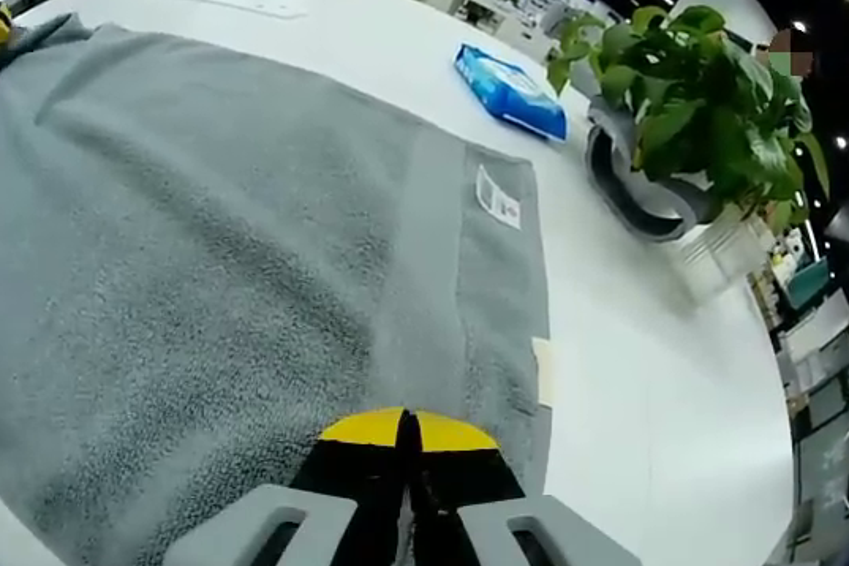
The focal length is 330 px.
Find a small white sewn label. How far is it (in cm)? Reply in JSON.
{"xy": [505, 209], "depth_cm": 21.9}
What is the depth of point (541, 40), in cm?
189.9
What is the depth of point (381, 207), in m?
0.174
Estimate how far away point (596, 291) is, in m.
0.209
